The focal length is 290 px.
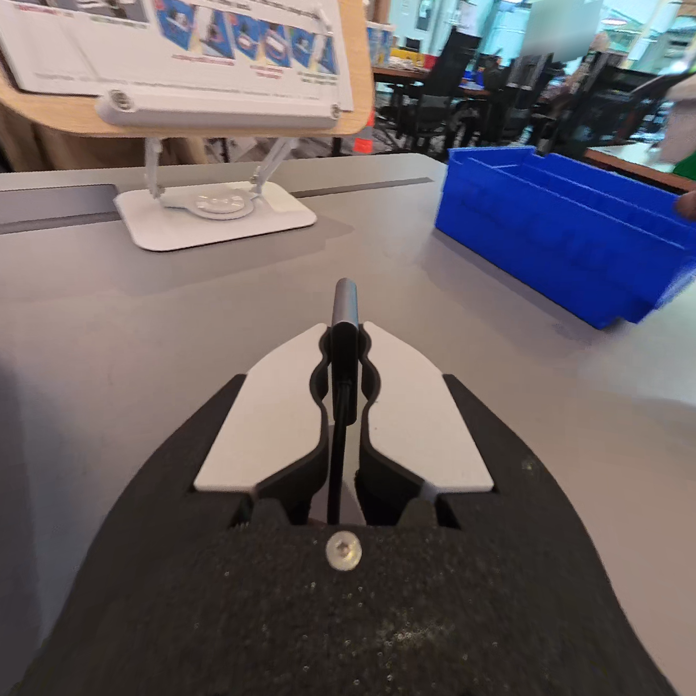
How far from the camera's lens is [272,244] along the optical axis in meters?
0.36

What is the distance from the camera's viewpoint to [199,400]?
0.672 feet

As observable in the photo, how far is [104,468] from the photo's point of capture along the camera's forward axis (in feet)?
0.55

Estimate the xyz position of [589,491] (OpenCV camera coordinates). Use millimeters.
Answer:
(164, 97, 198)

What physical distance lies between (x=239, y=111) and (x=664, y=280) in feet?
1.33

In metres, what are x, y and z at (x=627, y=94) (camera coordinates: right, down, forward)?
(1.778, -1.614, 1.856)

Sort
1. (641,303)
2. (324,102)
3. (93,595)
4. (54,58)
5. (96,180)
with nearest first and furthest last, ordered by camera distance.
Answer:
(93,595)
(54,58)
(641,303)
(324,102)
(96,180)

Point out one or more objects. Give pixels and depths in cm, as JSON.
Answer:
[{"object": "grey USB hub", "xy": [344, 301], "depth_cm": 13.3}]

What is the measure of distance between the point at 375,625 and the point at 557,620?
26 millimetres

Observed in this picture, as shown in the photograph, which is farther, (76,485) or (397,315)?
(397,315)

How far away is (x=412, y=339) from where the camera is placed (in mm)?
277

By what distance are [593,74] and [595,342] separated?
3865 millimetres

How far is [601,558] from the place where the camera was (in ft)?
0.56

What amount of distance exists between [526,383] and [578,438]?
0.179ft

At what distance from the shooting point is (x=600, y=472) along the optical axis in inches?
8.20

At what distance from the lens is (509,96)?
2647 millimetres

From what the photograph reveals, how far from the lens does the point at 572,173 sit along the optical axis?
44.2 centimetres

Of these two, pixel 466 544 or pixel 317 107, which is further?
pixel 317 107
